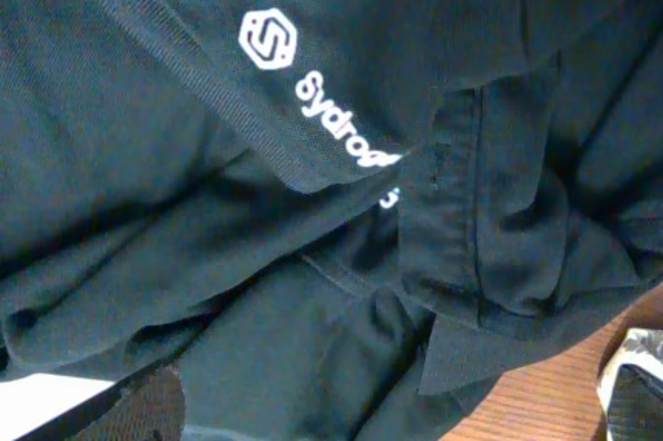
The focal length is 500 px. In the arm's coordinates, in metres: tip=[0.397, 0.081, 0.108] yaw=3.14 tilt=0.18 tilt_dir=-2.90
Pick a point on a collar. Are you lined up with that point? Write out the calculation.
Collar: at (494, 222)
Going straight down, the gripper lands at: (350, 211)
Error right in the image ~ 0.050 m
Error up in the image ~ -0.001 m
Image right, in the arm's axes = (cos(yaw), sin(yaw)) = (cos(3.14), sin(3.14)) = (-1.000, 0.002)
Image up, in the arm's axes = (-sin(yaw), cos(yaw)) = (-0.002, -1.000)
Move = error right * image right + error up * image up = 0.050 * (-1.000, 0.002) + (-0.001) * (-0.002, -1.000) = (-0.050, 0.001) m
New position = tip + move = (0.397, 0.081) + (-0.050, 0.001) = (0.347, 0.082) m
Length of the move = sqrt((-0.050)**2 + 0.001**2) = 0.050 m
Lined up (within 0.02 m)? 0.050 >= 0.02, so no
